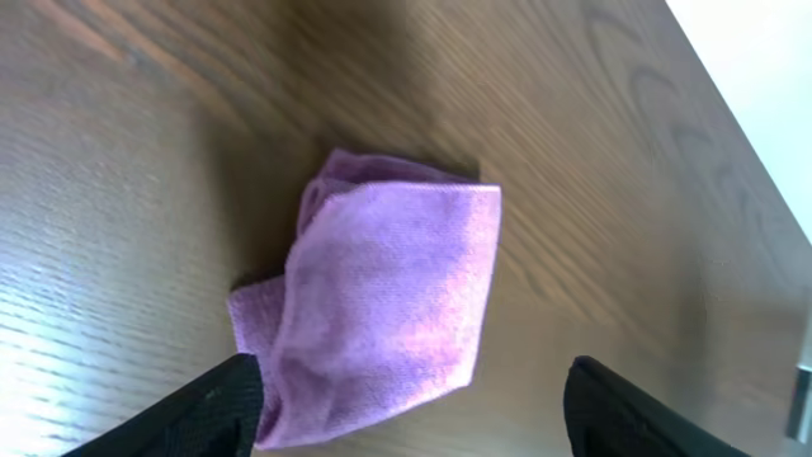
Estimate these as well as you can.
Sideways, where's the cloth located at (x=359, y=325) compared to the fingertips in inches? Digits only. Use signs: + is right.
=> -1.0
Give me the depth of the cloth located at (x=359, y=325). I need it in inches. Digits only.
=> 8.7
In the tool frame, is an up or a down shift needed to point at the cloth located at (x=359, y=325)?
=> down
